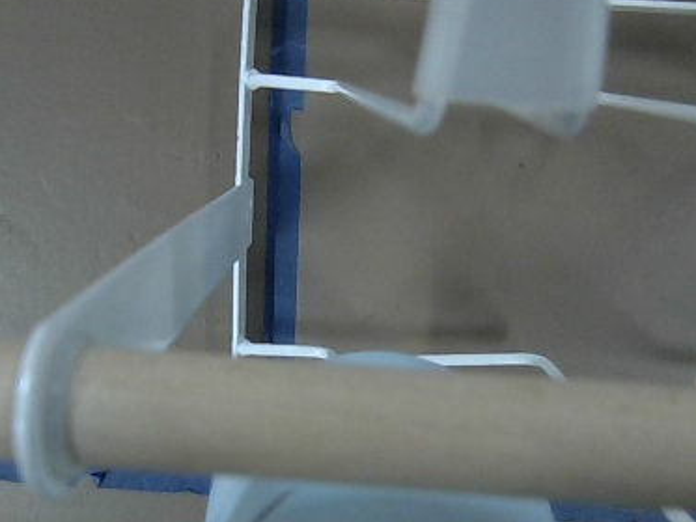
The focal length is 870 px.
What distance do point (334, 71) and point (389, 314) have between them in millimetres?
73

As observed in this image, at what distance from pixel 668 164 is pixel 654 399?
0.594 ft

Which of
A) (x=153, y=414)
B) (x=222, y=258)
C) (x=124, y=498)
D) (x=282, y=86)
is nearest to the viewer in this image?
(x=153, y=414)

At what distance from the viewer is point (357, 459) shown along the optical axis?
8.9 cm

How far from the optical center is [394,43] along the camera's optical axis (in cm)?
25.0

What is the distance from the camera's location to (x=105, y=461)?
0.090 m

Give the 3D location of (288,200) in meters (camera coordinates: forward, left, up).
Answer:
(0.259, 0.018, 0.018)

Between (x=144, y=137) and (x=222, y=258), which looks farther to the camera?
(x=144, y=137)

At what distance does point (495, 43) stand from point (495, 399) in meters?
0.039

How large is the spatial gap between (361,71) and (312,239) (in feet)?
0.165

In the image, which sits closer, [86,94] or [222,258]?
[222,258]

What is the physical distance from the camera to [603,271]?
0.260m

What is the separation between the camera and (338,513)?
4.73 inches

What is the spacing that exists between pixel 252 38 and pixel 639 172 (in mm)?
118

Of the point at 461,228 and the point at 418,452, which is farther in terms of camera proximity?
the point at 461,228

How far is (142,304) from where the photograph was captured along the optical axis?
16.3 cm

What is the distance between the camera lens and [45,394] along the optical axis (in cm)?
8.7

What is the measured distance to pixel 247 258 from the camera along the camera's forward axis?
26.1cm

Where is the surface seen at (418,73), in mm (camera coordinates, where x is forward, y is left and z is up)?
(251, -20, 53)

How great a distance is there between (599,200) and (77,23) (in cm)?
16.0

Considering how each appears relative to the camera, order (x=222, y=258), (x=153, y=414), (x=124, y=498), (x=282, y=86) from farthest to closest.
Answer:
(x=124, y=498) > (x=282, y=86) > (x=222, y=258) > (x=153, y=414)

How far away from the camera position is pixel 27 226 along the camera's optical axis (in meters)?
0.265

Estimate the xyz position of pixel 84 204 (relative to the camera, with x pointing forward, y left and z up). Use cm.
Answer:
(26.3, 8.0, 1.7)
